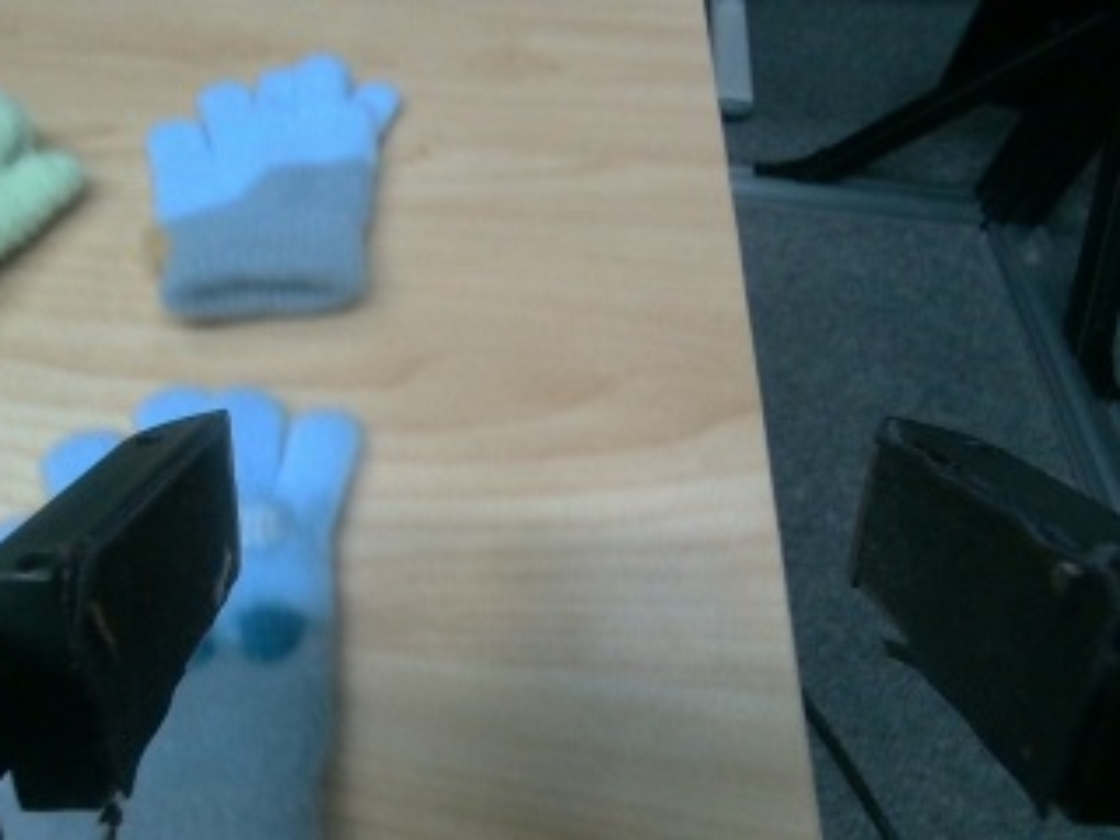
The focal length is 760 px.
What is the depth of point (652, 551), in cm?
18.4
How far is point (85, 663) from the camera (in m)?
0.064
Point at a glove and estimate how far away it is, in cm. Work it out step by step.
Pixel: (260, 169)
Edges: (154, 194), (371, 181)
Span in pixels = √((371 − 154)² + (194 − 181)²) = 217 px
Actual span ≈ 7.3 cm
Depth = focal length × actual span ÷ span in pixels = 760 × 7.3 ÷ 217 = 25.6 cm
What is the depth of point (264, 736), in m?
0.146
